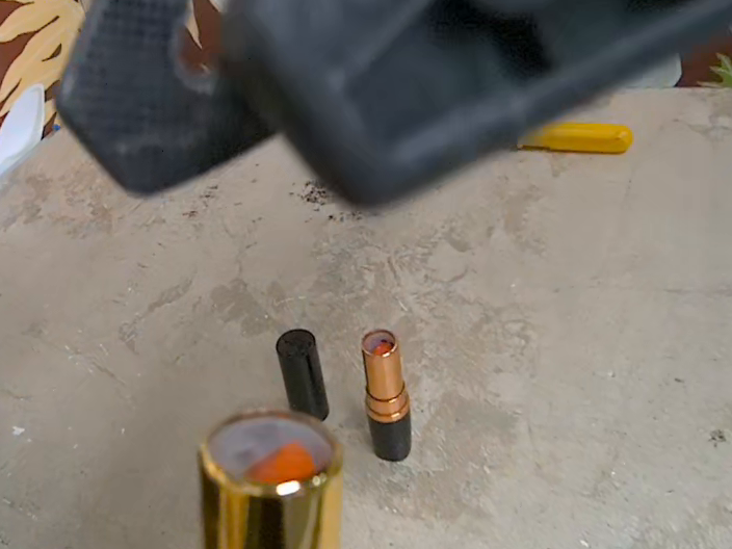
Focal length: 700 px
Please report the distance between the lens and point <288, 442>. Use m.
Point <288, 442> sits about 0.078 m away.
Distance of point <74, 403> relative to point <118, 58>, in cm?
About 35.8 cm apart.
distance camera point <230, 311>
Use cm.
Point <230, 311> sits about 43.7 cm away.
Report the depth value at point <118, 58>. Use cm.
7.5 cm or so.
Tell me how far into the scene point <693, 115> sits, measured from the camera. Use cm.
54.3 cm.
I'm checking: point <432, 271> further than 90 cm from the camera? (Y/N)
N.
